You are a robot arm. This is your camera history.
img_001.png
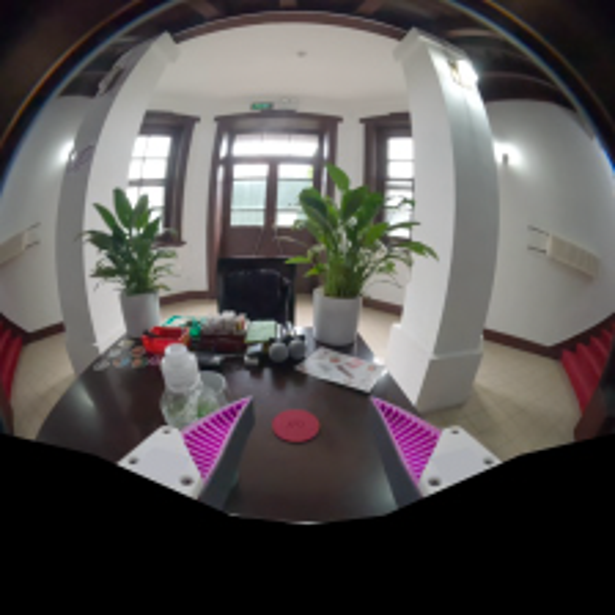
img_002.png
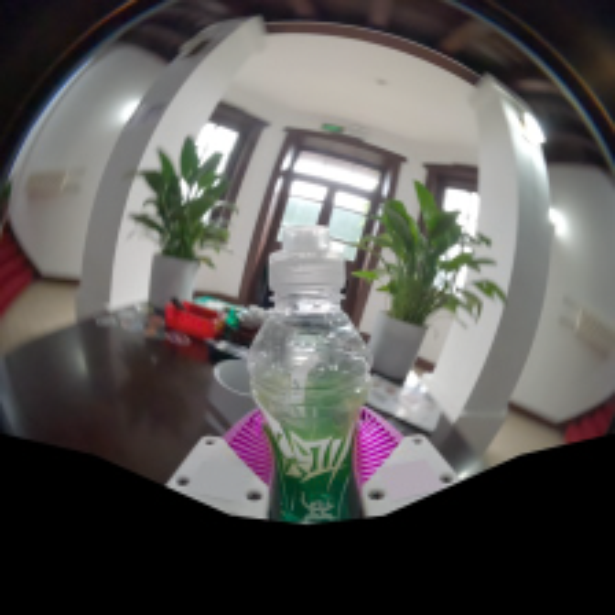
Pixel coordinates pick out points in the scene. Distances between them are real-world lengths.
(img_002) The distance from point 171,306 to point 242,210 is 3.11m.
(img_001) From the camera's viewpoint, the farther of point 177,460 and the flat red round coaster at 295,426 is the flat red round coaster at 295,426.
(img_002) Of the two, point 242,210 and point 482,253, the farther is point 242,210.
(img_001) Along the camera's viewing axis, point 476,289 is 1.13m out.
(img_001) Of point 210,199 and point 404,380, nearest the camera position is point 404,380.
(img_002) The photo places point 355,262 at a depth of 3.53m.
